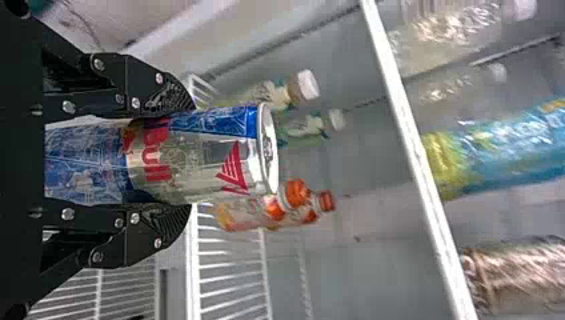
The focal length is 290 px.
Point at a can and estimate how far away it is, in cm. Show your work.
Position in the image: (199, 156)
Endpoints: (155, 119), (164, 200)
Size in pixels = sqrt((164 - 155)**2 + (200 - 119)**2) = 81 px
Actual size ~ 4.3 cm
Depth = focal length * actual size / size in pixels = 290 * 4.3 / 81 = 15.4 cm
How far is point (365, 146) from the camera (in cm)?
64.1
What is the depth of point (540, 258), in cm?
24.7
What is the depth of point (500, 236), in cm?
49.5
